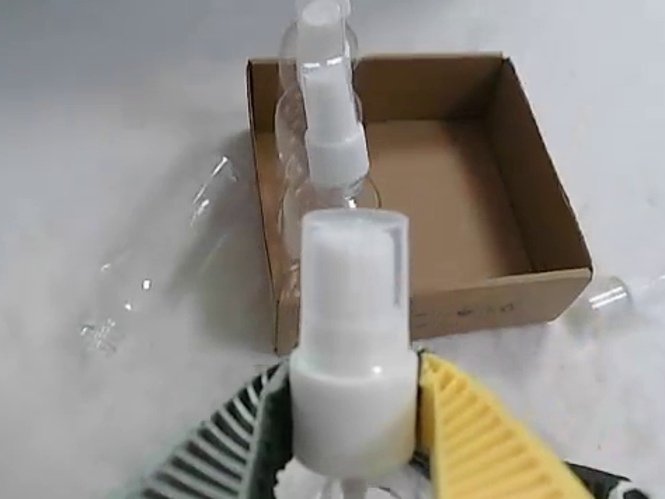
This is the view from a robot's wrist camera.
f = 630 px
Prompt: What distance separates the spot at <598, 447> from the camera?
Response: 31 centimetres or so.

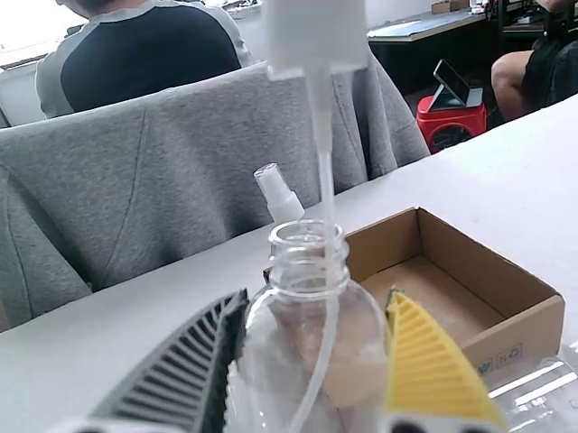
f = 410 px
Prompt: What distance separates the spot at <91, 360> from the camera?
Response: 37 centimetres or so.

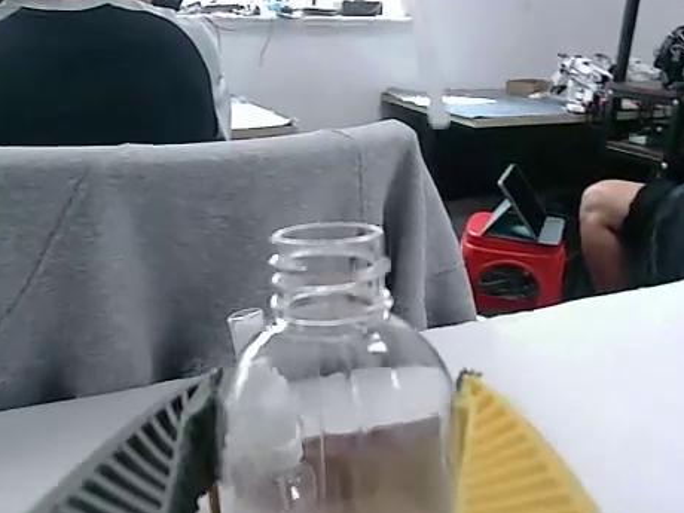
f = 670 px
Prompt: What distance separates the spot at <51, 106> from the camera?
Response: 77 centimetres or so.

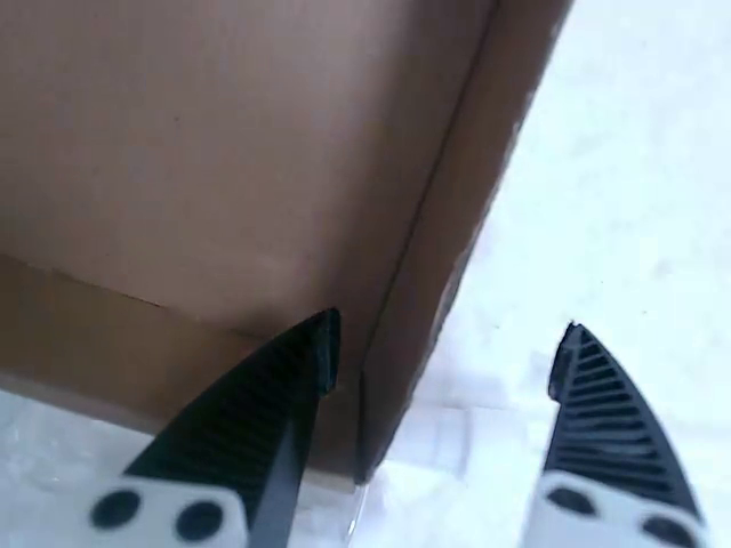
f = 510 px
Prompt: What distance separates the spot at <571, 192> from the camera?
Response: 15 centimetres or so.

